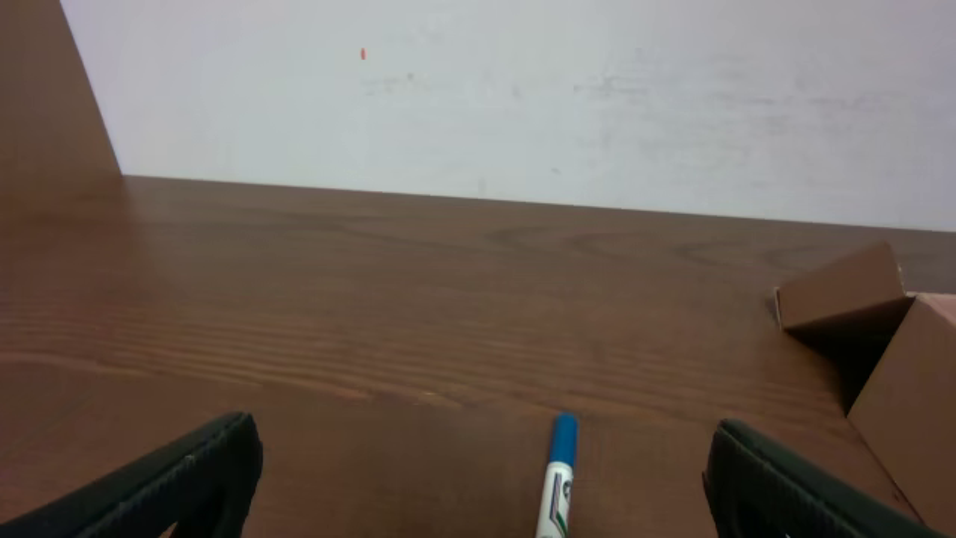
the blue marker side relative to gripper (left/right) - Right
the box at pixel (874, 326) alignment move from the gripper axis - Right: 26.9 centimeters and down: 10.7 centimeters
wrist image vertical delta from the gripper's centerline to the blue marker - Down: 14.6 centimeters
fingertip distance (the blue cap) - 22.6 centimeters
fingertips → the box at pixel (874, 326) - 35.6 centimeters
